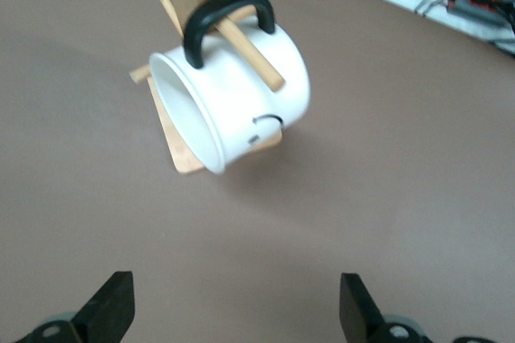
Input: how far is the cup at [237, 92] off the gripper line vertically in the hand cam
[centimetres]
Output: up: 10.0
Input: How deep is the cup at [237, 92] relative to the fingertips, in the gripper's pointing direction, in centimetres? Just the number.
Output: 7.5
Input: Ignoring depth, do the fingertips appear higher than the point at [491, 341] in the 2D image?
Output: yes
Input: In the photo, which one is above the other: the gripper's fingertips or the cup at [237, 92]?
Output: the cup at [237, 92]
